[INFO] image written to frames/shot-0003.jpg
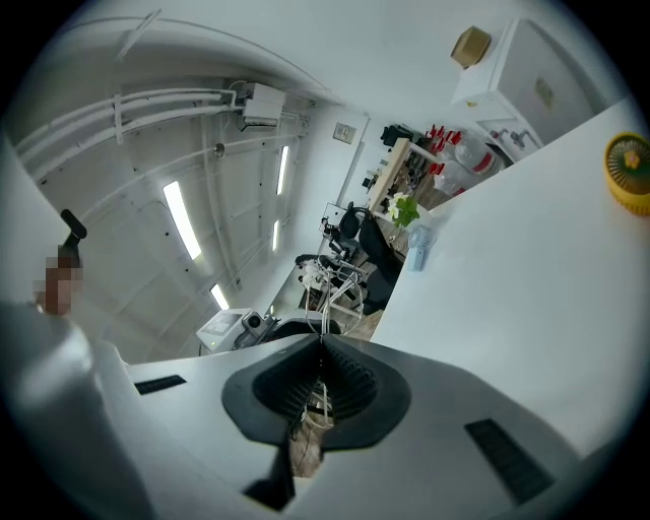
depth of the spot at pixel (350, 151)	3689mm
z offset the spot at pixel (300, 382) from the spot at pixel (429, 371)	26mm
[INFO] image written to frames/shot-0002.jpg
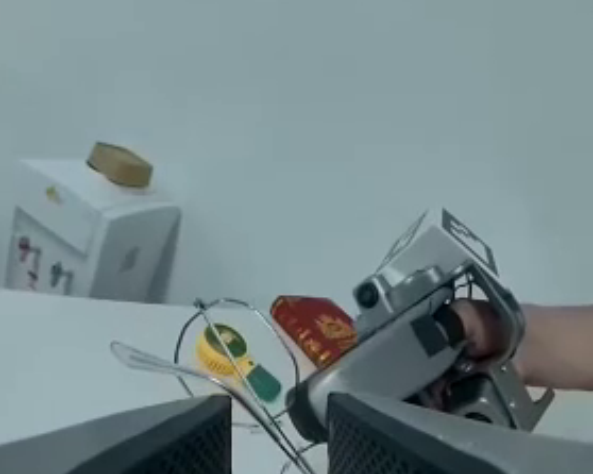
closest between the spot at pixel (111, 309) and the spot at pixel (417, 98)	the spot at pixel (111, 309)
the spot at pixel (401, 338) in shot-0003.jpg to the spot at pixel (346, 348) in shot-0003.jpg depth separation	310mm
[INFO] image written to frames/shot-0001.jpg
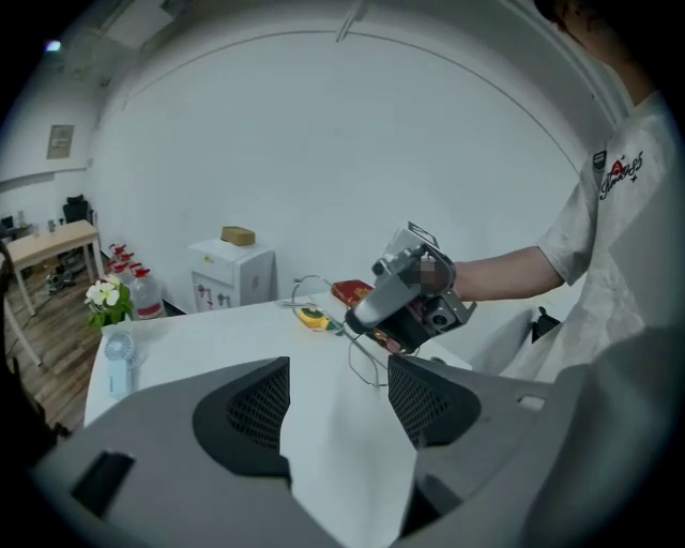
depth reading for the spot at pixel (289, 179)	699mm
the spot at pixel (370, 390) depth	316mm
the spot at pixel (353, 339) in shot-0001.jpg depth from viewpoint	465mm
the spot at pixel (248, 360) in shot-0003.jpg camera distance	67mm
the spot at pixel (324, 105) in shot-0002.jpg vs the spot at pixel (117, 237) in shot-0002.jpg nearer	the spot at pixel (117, 237) in shot-0002.jpg
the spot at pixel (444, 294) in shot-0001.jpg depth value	181mm
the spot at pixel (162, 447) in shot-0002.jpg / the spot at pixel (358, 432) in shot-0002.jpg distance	57mm
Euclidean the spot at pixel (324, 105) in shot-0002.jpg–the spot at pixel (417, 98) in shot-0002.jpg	229mm
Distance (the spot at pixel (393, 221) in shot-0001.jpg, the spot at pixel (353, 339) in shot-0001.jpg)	572mm
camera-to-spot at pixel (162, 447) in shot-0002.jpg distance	68mm
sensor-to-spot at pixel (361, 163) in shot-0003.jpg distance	3823mm
